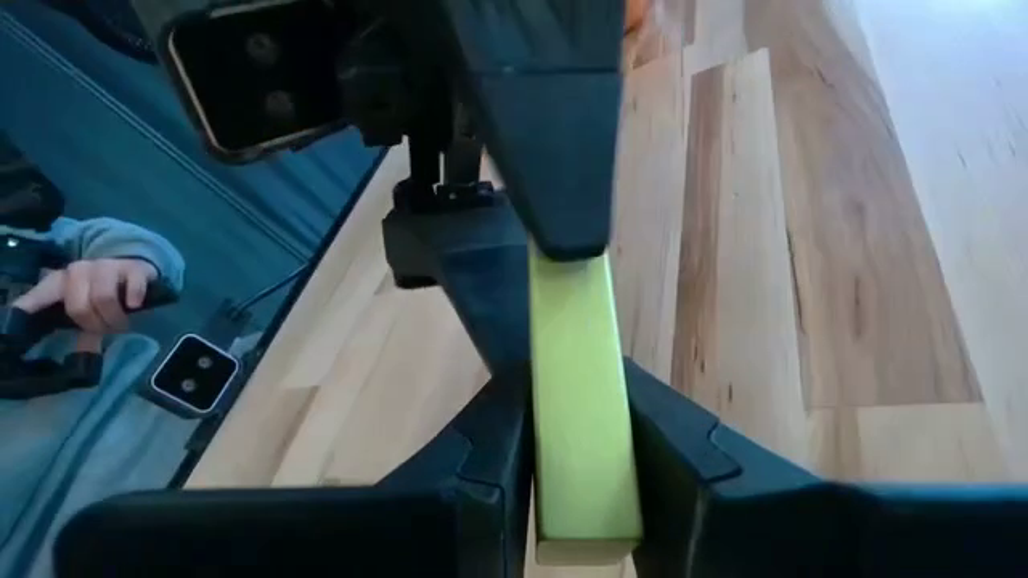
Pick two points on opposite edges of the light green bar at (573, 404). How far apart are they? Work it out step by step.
True span ≈ 1.5 cm
Edges: (534, 406), (627, 403)
Span in the image = √((627 - 534)² + (406 - 403)²) = 93 px
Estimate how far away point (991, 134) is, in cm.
18.7
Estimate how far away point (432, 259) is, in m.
0.162
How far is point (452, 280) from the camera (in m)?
0.155
